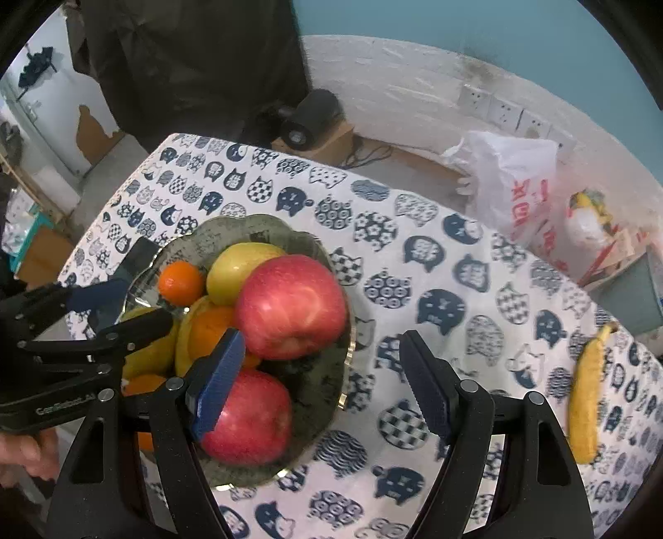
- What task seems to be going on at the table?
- Picking up or sorting fruit
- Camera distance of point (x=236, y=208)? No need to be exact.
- Approximately 30 cm.
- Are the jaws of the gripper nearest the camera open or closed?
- Open
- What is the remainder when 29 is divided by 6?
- The remainder is 5.
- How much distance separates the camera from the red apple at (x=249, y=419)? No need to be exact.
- Roughly 13 cm.
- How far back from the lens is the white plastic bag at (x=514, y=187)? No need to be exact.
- Roughly 43 cm.
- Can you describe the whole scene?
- A table covered with a white cloth printed with dark cats holds a bowl of mixed fruit, with a lone banana off to the right. Black gripper jaws reach in from the bottom, and another gripper is at the left. Behind the table are a white brick-patterned wall with sockets, plastic bags and a black cylindrical object on a cardboard box.
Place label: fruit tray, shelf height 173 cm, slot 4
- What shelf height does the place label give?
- 173 cm
